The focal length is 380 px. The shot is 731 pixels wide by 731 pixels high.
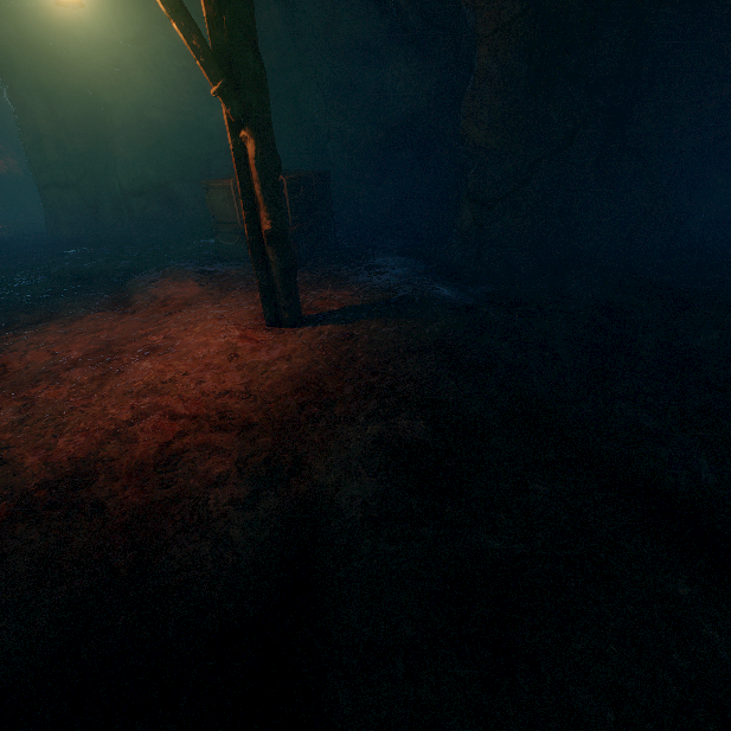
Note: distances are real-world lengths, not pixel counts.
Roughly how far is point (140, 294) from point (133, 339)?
2.10 m

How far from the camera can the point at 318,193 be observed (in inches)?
340

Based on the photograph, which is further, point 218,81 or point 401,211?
point 401,211

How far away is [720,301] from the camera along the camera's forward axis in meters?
5.08

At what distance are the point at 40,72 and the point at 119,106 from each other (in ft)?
5.29

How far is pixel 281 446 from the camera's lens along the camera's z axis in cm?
340

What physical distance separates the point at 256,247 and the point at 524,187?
4.54 meters

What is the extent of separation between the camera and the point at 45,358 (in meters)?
4.97

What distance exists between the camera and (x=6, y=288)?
781cm

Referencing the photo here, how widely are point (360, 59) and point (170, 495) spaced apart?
10.4m

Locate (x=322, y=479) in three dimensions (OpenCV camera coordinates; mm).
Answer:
(-345, 913, 3036)

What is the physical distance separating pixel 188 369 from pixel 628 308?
18.9 feet

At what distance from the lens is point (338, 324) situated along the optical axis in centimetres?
546

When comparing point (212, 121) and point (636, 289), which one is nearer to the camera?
point (636, 289)

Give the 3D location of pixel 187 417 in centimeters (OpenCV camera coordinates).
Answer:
(-178, 52, 378)

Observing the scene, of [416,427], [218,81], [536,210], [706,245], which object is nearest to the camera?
[416,427]

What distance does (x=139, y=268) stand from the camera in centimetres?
884

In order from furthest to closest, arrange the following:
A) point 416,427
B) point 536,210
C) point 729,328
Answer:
point 536,210 > point 729,328 > point 416,427

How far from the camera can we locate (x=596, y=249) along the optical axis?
7.40 meters

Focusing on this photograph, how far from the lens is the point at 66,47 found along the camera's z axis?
28.6ft

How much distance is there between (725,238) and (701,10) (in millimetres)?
4197

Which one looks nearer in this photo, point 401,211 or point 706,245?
point 706,245

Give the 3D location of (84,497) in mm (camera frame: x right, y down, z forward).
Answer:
(-2256, 1057, 3035)
